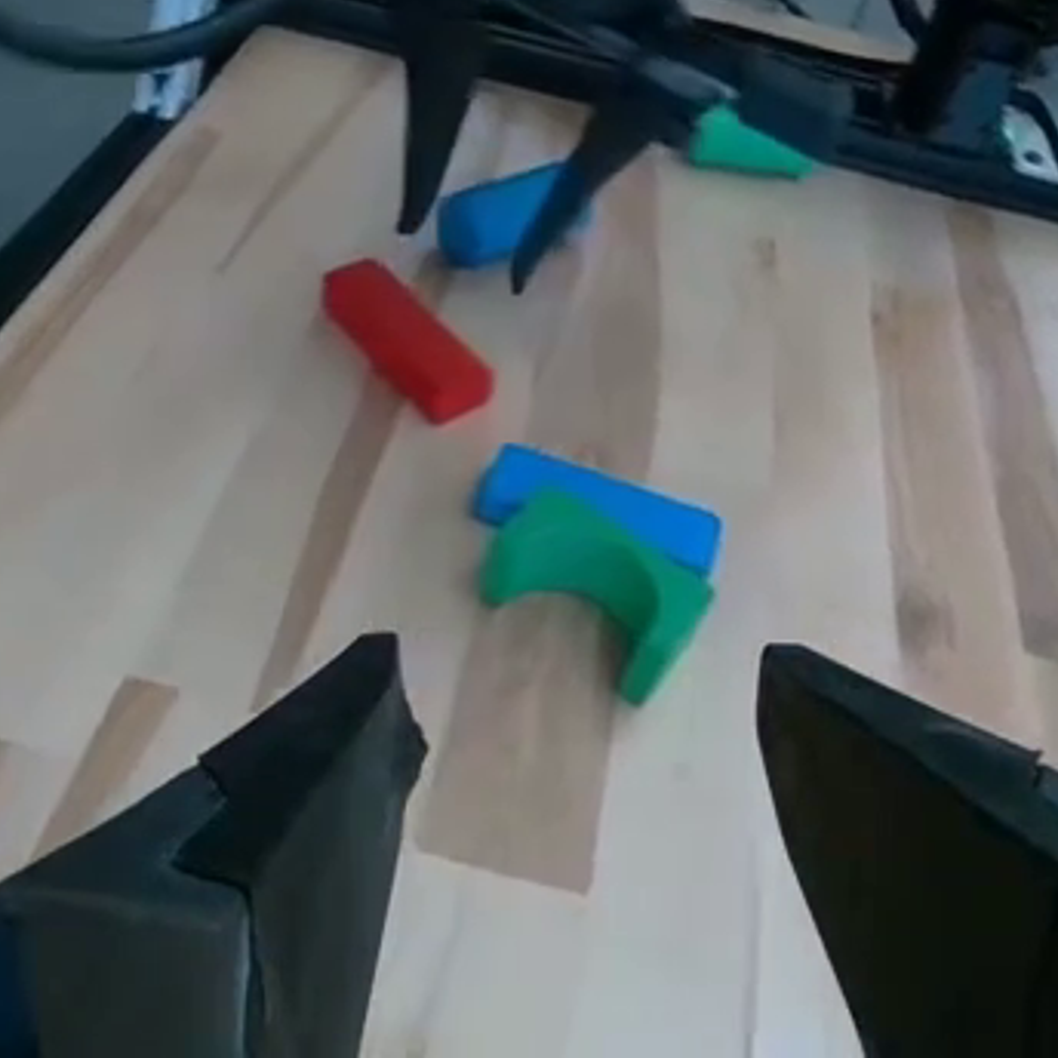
The red block at column 429, row 364: how wide in meters?
0.029

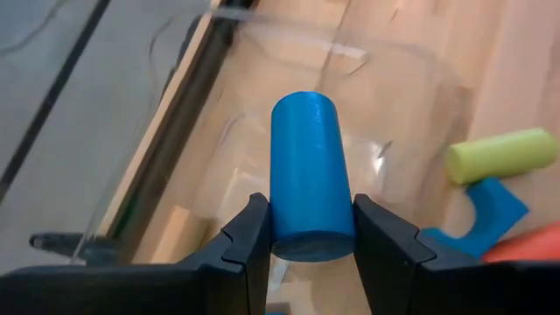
The blue cylinder at column 313, row 235: how wide in meters?
0.027

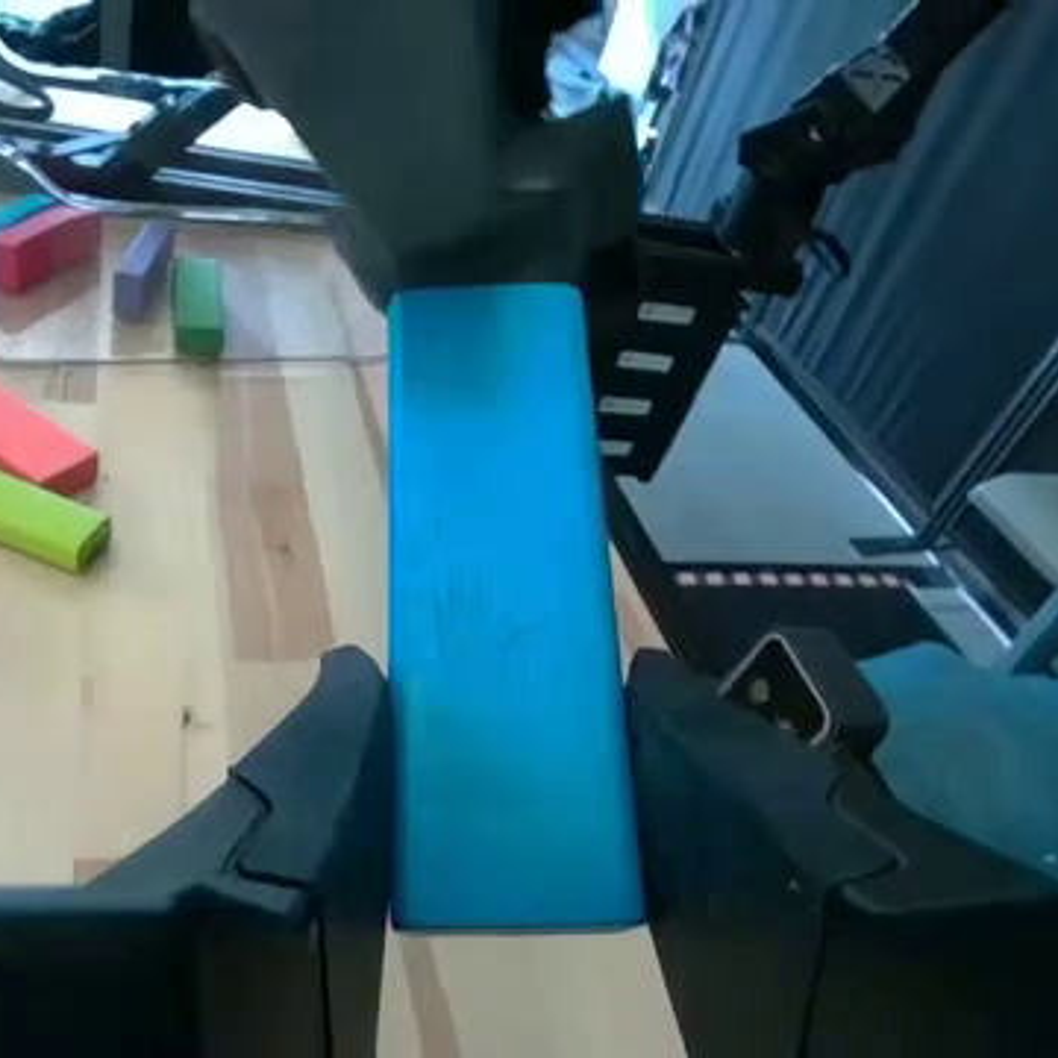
The long blue block at column 515, row 824: how wide in meters?
0.023

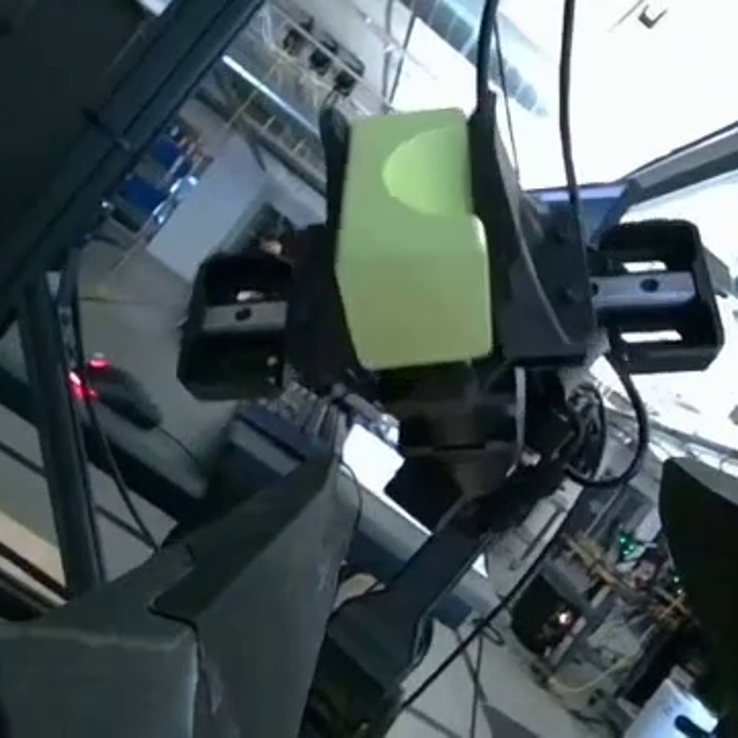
The light green block at column 413, row 259: how wide in meters?
0.028

